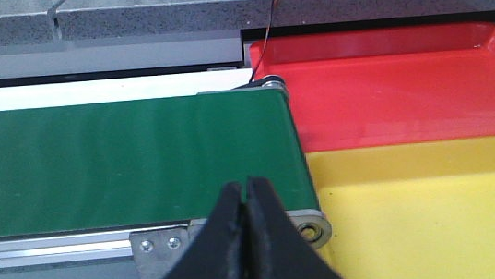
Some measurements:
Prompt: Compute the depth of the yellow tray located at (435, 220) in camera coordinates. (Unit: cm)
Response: Around 33.9 cm

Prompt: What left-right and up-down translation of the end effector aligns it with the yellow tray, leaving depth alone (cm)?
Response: Right: 13.9 cm, down: 13.7 cm

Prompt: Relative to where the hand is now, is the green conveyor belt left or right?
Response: Left

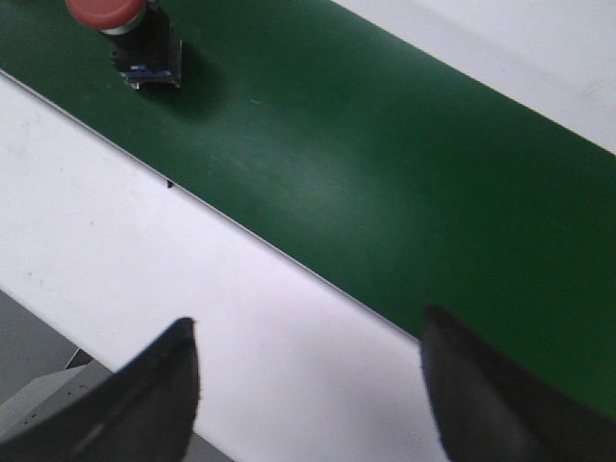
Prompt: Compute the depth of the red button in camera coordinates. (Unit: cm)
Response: Around 22.8 cm

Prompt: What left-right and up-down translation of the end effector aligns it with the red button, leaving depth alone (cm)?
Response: Left: 10.1 cm, up: 8.2 cm

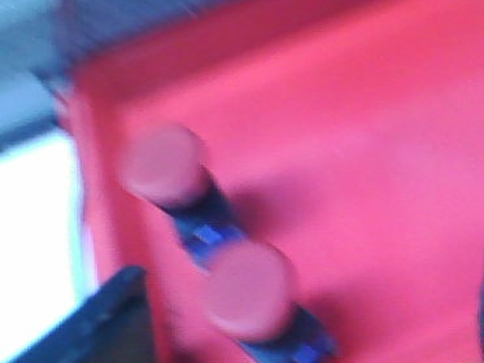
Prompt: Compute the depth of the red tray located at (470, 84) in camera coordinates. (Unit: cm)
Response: Around 37.3 cm

